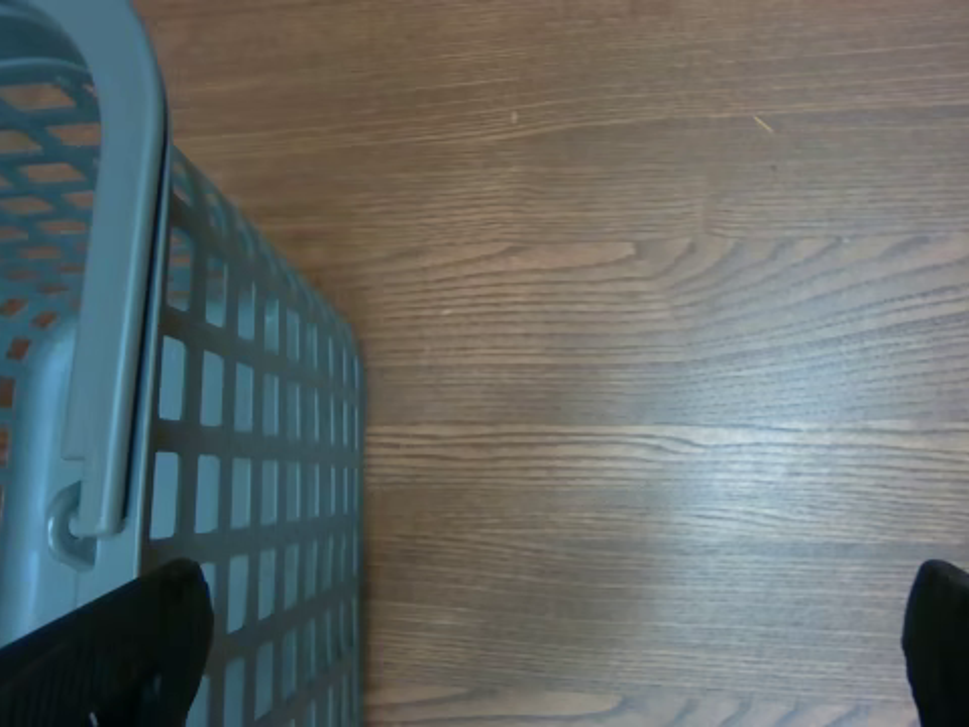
What side-to-side motion aligns the claw with the grey basket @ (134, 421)? left: 4.0 inches
Going 6 inches along the direction the fingers point: short of the grey basket still? nope
